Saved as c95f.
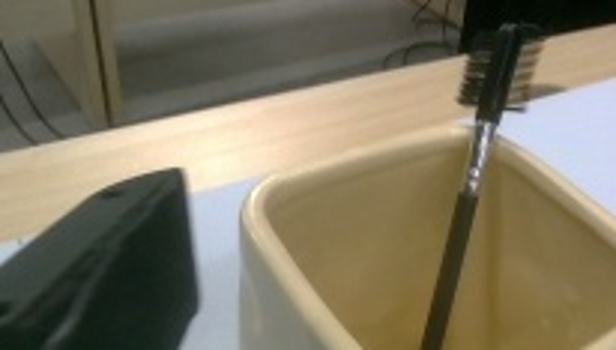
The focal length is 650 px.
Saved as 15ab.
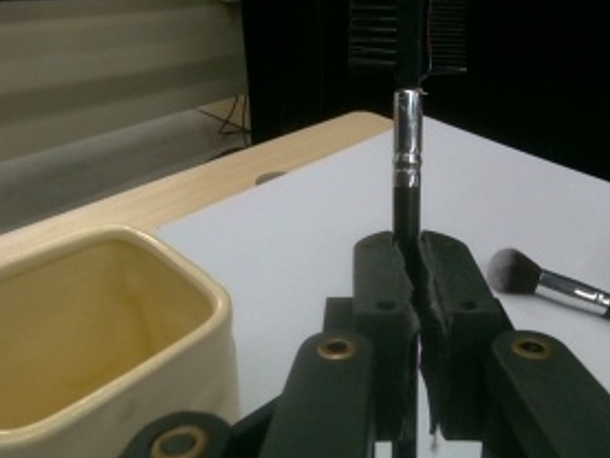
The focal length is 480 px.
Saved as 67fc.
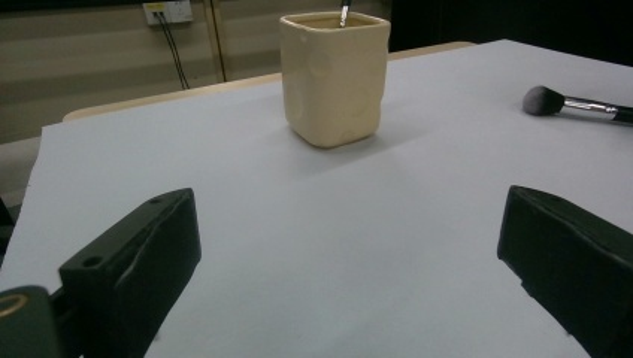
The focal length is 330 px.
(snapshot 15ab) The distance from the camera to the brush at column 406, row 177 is 10 centimetres.
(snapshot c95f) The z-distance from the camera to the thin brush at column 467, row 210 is 17 centimetres.
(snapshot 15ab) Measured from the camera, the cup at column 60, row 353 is 21 centimetres away.
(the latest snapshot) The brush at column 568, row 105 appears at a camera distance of 38 centimetres.
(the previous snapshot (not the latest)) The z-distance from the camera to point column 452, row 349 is 8 centimetres.
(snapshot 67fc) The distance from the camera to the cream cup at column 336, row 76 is 27 centimetres.
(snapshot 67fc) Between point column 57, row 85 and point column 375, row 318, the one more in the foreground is point column 375, row 318.
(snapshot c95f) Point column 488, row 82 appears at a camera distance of 17 centimetres.
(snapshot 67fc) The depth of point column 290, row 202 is 25 centimetres.
